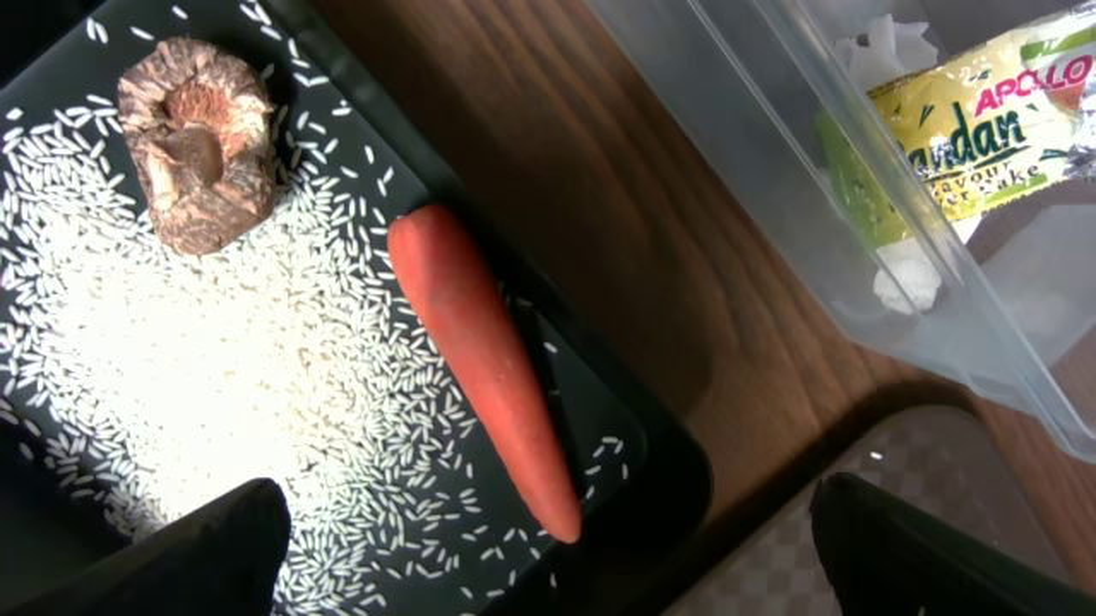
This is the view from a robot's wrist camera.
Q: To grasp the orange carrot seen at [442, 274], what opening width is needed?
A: Close to 2.4 centimetres.
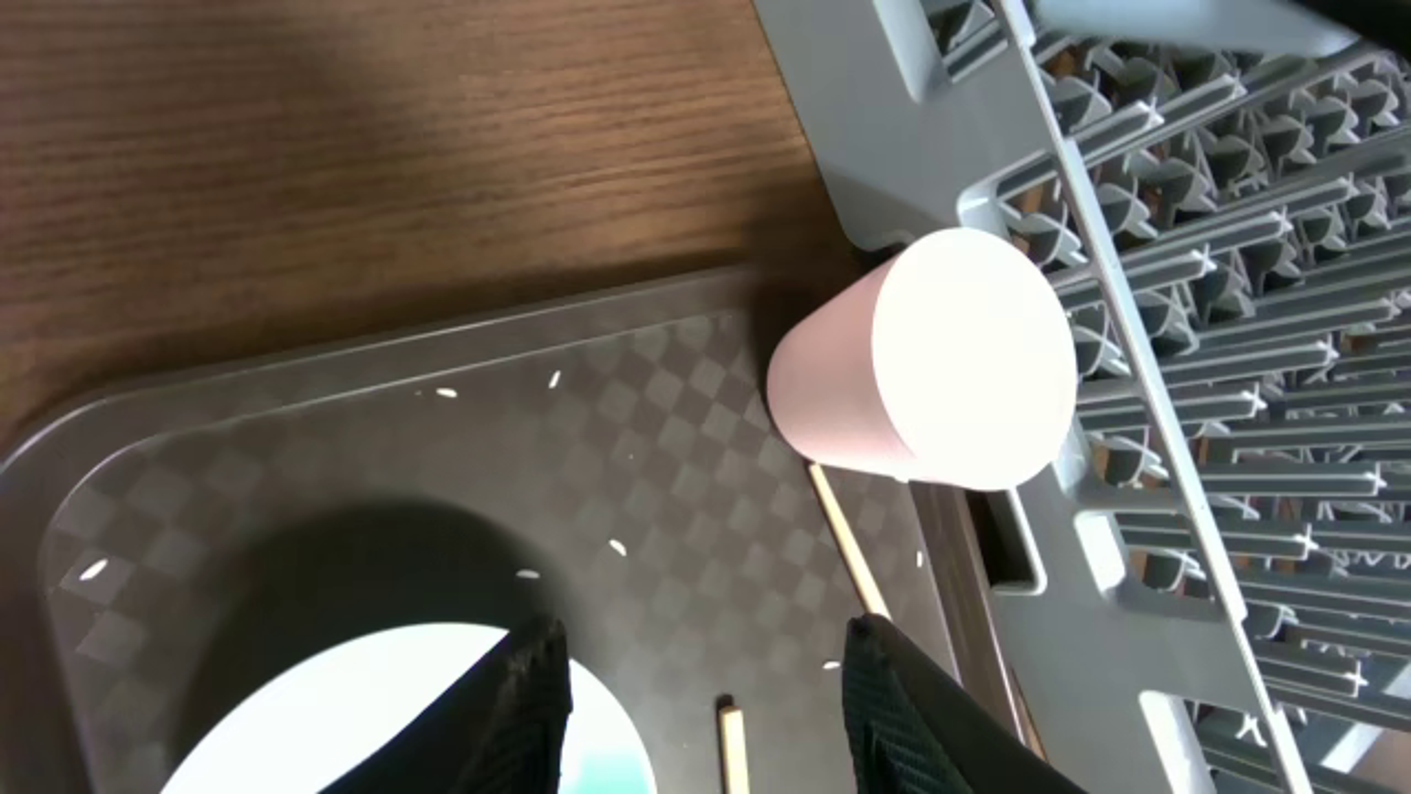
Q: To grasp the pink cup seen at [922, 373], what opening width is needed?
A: Close to 9.1 centimetres.
